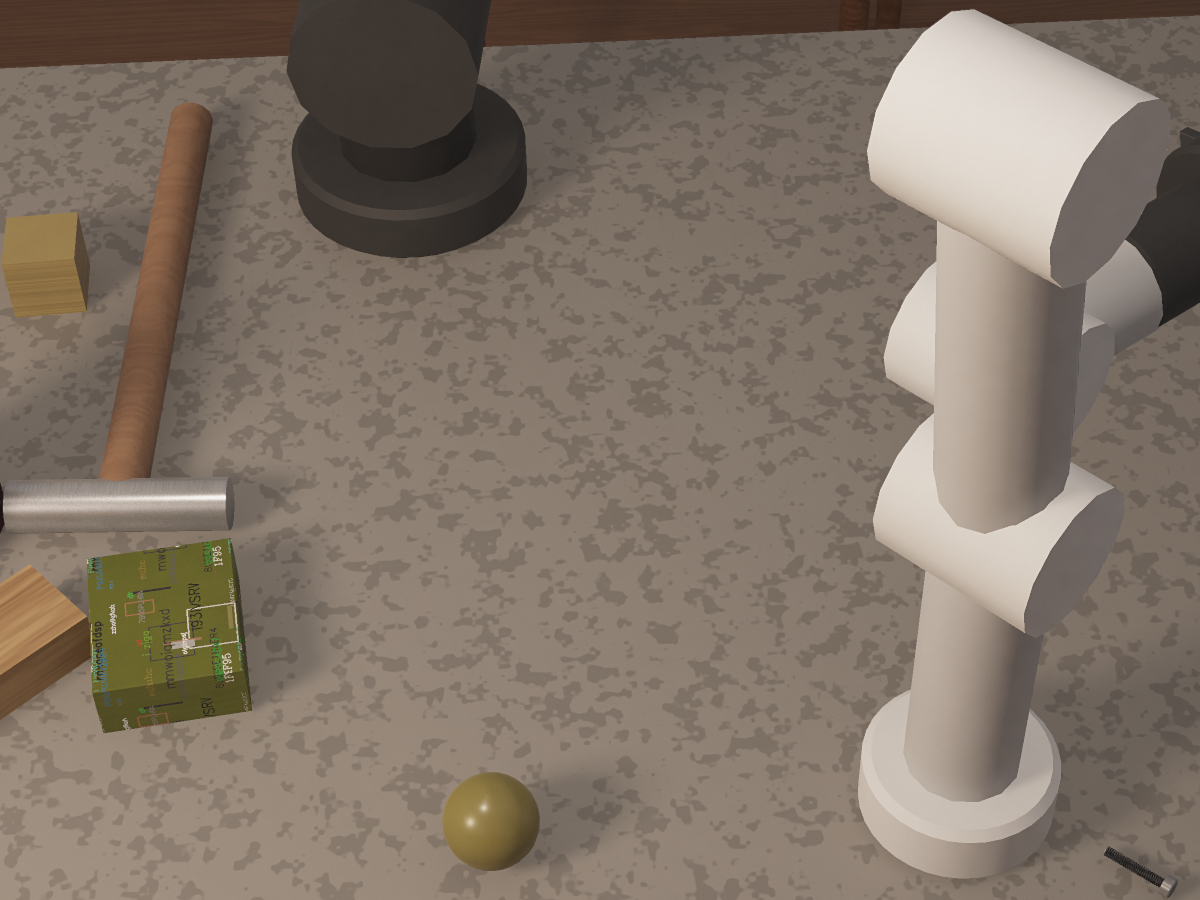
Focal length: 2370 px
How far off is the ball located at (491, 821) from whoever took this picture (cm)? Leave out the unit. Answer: 101
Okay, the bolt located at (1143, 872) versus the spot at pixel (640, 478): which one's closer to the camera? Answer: bolt located at (1143, 872)
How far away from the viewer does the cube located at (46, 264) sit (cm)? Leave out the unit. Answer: 127
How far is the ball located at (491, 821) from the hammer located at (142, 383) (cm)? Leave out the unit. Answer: 34
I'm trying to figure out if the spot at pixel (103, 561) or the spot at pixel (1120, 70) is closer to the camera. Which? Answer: spot at pixel (103, 561)
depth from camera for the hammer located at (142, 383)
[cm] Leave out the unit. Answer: 122
